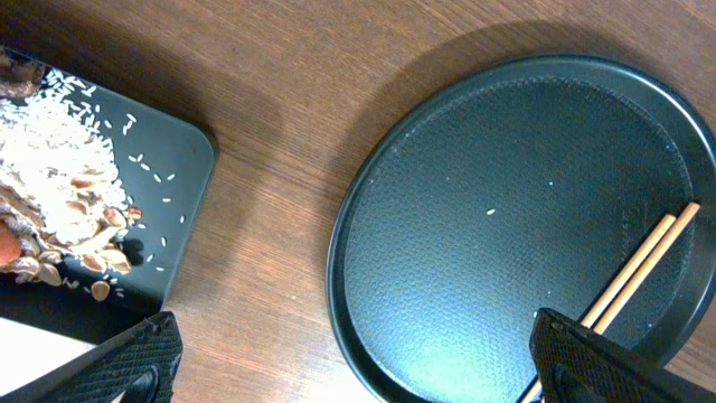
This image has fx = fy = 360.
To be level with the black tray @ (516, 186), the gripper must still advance 22.0 cm.
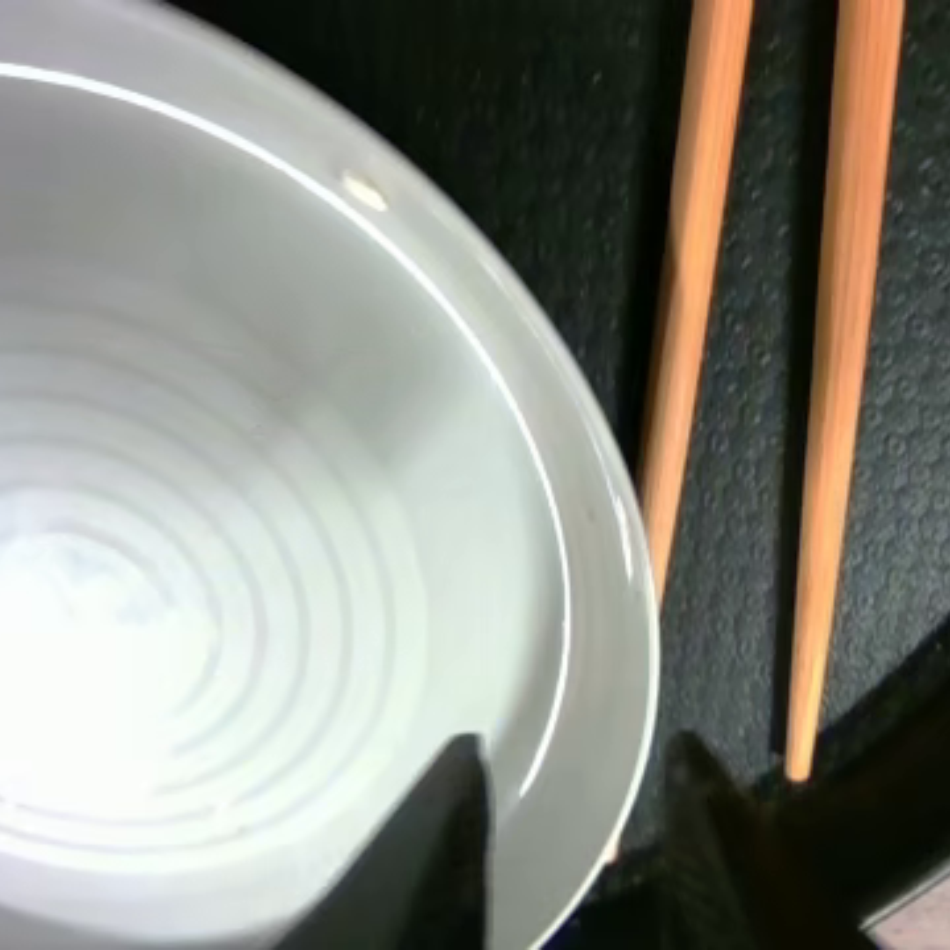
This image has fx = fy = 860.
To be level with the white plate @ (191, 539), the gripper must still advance 4.8 cm.
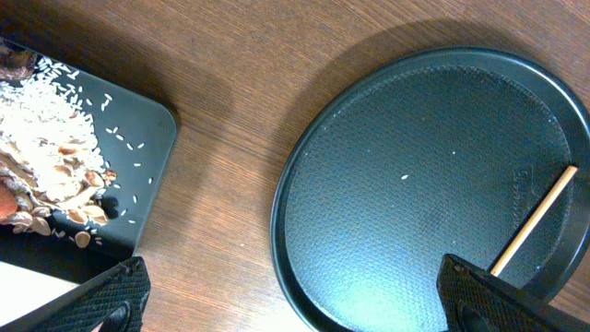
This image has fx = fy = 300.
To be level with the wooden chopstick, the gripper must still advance 22.3 cm.
